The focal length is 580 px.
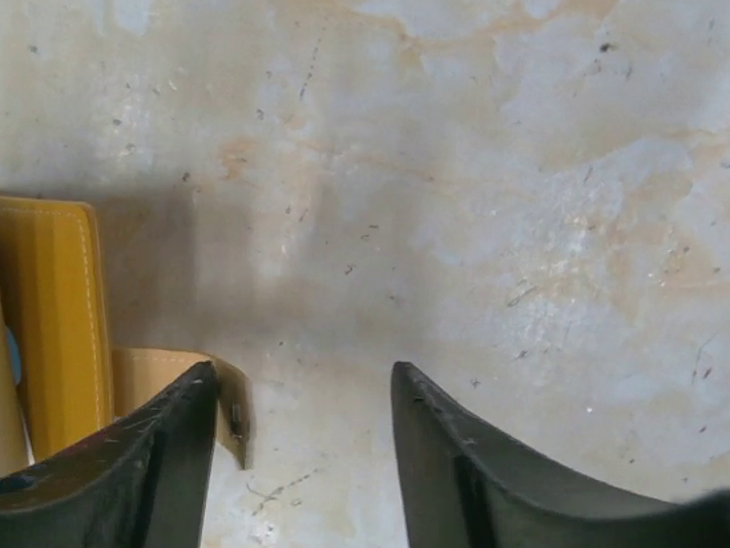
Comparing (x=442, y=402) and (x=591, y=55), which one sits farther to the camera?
(x=591, y=55)

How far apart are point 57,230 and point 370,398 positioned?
0.365ft

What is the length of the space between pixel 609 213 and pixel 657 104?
0.032 m

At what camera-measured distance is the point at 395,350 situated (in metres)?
0.189

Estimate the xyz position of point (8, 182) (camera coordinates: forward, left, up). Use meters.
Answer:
(0.190, 0.124, 0.032)

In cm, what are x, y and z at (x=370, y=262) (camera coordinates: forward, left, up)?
(18.4, -0.1, 0.3)

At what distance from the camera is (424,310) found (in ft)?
0.607

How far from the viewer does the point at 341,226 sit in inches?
7.17

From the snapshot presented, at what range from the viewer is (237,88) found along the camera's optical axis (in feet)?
0.577

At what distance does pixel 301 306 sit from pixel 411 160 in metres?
0.058

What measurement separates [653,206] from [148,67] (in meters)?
0.158

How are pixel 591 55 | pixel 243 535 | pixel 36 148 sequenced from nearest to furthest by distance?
pixel 591 55 < pixel 36 148 < pixel 243 535

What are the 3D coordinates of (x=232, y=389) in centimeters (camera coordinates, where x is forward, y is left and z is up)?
(19.6, 4.7, -4.0)

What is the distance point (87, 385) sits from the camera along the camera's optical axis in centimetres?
16.9

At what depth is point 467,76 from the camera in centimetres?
16.9

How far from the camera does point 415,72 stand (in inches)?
6.70

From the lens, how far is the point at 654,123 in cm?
16.7

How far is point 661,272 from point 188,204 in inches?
5.78

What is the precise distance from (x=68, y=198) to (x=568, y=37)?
16.4 cm

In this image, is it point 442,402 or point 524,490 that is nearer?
point 524,490

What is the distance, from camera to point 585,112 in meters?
0.168

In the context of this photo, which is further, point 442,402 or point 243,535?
point 243,535

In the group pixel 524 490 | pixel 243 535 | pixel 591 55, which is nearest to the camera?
pixel 524 490
